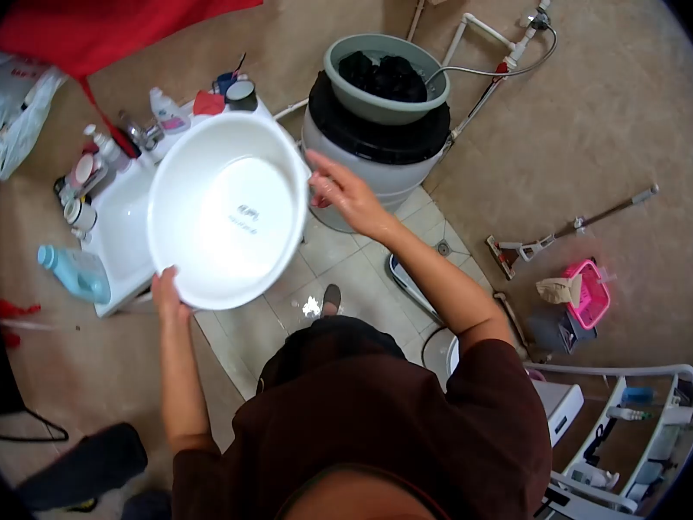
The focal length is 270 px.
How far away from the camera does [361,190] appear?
355 mm

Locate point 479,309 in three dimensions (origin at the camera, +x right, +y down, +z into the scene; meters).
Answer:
(0.190, 0.073, 0.344)

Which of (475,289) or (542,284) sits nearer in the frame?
(475,289)

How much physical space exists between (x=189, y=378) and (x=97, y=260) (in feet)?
1.834

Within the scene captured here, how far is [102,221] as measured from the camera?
2.019ft

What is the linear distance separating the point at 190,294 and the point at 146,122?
59.7 cm

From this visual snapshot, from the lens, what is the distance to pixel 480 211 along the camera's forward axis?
4.253 ft

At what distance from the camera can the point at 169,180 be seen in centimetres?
43.4

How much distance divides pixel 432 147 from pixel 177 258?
79.1 cm

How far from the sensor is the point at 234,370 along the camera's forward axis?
3.944ft

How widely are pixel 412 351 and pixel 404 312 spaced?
0.777ft

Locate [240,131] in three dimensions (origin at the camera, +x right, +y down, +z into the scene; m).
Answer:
(-0.226, -0.272, 0.487)

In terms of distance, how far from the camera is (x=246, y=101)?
70.7 cm

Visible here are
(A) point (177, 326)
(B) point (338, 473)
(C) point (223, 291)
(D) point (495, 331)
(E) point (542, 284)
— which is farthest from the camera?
(E) point (542, 284)

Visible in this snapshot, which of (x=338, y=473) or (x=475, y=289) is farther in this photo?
(x=475, y=289)

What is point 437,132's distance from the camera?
31.36 inches

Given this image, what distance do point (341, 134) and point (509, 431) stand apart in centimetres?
80.0

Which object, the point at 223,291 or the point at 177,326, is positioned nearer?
the point at 177,326

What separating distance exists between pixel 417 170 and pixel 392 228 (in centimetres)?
66.0

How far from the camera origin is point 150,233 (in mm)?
431

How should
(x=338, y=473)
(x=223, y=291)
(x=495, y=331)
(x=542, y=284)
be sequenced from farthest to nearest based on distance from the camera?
(x=542, y=284)
(x=223, y=291)
(x=495, y=331)
(x=338, y=473)

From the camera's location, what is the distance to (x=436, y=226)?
62.96 inches

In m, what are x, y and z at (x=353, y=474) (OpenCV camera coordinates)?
(0.008, 0.192, 0.181)
